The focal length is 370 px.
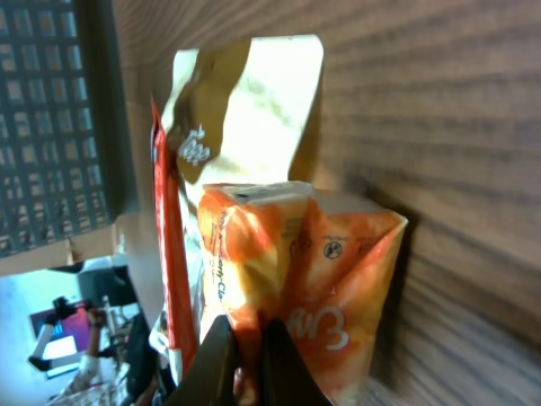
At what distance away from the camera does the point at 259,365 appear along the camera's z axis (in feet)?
0.265

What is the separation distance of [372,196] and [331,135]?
0.025m

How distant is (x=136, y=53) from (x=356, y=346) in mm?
352

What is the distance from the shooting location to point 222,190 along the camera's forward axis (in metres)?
0.096

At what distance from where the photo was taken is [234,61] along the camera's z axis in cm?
15.5

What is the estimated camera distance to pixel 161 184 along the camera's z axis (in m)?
0.175

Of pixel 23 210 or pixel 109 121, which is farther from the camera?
pixel 109 121

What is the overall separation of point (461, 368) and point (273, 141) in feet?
0.277

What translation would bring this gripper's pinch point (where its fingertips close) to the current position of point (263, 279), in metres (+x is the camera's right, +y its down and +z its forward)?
(0.003, -0.017, -0.013)

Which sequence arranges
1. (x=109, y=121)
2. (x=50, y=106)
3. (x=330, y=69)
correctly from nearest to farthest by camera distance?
(x=330, y=69)
(x=50, y=106)
(x=109, y=121)

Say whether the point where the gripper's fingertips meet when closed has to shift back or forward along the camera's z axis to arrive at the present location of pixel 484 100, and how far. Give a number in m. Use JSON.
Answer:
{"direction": "back", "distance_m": 0.020}

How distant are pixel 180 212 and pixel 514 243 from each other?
0.140m

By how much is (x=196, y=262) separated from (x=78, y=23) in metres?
0.394

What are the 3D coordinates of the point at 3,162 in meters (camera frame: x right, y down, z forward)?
(-0.305, -0.046, 0.402)

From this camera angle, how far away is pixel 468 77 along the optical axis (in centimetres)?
7.6

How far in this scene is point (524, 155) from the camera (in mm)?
70

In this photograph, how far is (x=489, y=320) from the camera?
8.2 cm

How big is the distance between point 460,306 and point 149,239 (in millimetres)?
442

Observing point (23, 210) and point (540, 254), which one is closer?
point (540, 254)

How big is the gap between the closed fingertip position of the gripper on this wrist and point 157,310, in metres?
0.480

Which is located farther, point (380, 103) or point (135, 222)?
point (135, 222)

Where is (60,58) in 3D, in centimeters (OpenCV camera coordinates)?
(-24.6, -17.0, 41.4)

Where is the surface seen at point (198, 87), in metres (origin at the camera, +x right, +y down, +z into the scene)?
(-0.035, -0.057, 0.179)

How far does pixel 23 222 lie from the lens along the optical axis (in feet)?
1.409

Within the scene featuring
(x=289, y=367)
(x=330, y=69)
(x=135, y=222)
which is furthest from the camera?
(x=135, y=222)

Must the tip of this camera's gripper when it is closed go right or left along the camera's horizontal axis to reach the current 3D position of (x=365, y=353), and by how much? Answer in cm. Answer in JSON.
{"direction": "right", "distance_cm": 2.9}

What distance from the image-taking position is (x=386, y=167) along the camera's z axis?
100mm
